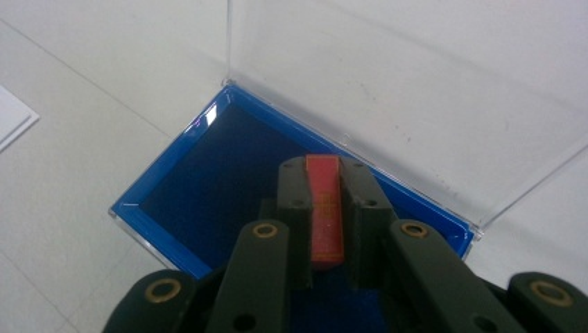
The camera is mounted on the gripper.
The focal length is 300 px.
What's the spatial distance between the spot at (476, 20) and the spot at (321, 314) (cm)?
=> About 19.4 centimeters apart.
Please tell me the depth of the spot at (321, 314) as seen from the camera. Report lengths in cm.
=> About 11.4 centimeters from the camera.
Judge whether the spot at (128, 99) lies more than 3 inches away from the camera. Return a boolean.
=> True
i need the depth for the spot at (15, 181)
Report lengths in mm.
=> It's about 158 millimeters away.
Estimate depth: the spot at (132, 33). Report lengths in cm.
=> Looks like 19.6 centimeters.
